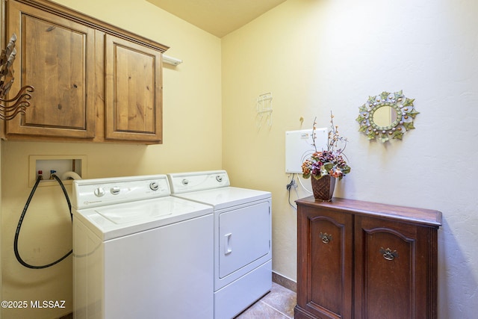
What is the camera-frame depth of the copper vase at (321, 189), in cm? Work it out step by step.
Opposite edges: (325, 175), (325, 201)
Physical size across the line of sight ≈ 19.1 cm
Size in the image = 201 - 175 = 26 px
Focal length ≈ 210 px
Depth = focal length * physical size / size in the image = 210 * 19.1 / 26 = 154.3 cm
